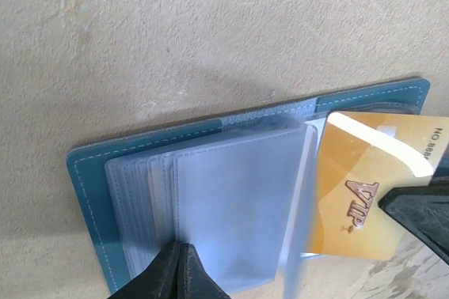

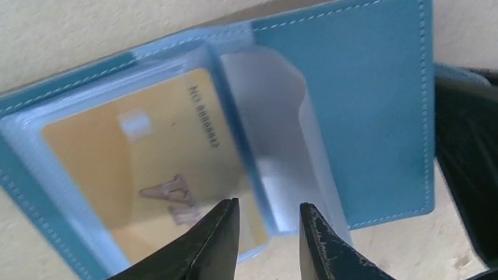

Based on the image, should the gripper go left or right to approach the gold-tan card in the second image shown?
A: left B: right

A

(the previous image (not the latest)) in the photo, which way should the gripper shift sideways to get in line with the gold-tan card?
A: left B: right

B

